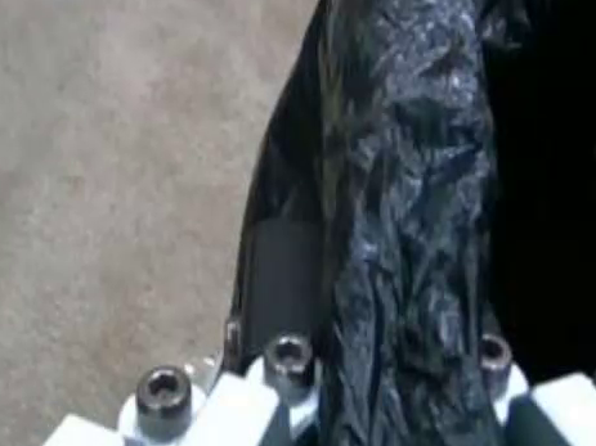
The actual distance between pixel (93, 364) and pixel (465, 82) is close to 43 cm.
The distance of pixel (17, 27) from pixel (86, 113) is about 11 cm.
Pixel (431, 330) appears at a camera distance of 9 cm.
In this photo, of pixel (465, 82) and pixel (153, 91), the one closer to the camera is pixel (465, 82).
From where the picture was taken, pixel (17, 27) is about 63 cm away.
